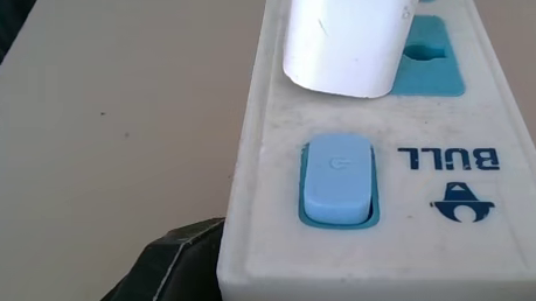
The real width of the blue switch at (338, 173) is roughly 0.5 inches.
